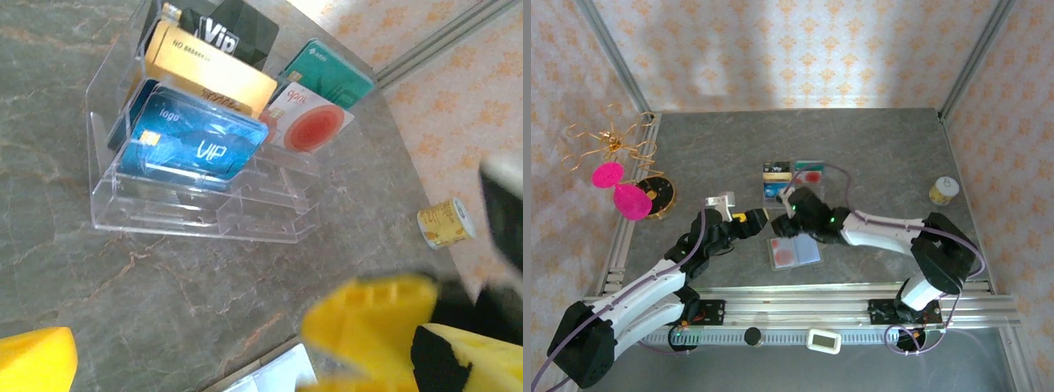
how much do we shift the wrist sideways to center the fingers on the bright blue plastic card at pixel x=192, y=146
From here, 3.1 cm to the left.

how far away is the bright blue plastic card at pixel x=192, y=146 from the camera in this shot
Around 21.6 cm.

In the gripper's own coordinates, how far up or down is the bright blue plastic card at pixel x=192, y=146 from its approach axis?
A correction of 1.5 cm up.

